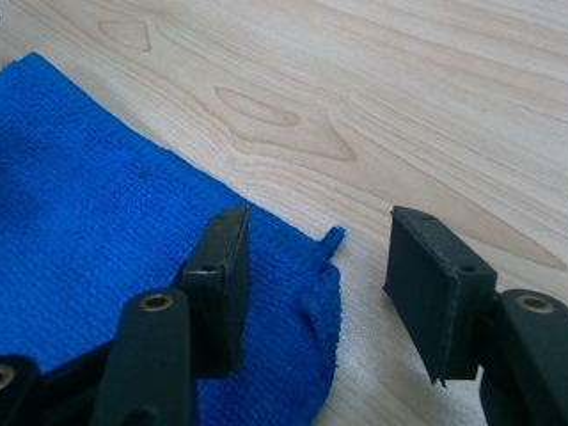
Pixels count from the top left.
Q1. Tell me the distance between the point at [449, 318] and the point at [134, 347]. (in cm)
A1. 5.3 cm

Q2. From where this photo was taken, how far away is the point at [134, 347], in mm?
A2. 56 mm

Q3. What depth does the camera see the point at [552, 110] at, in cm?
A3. 13.9 cm

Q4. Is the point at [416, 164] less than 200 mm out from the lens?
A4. yes

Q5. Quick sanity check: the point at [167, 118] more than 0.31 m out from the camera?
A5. no

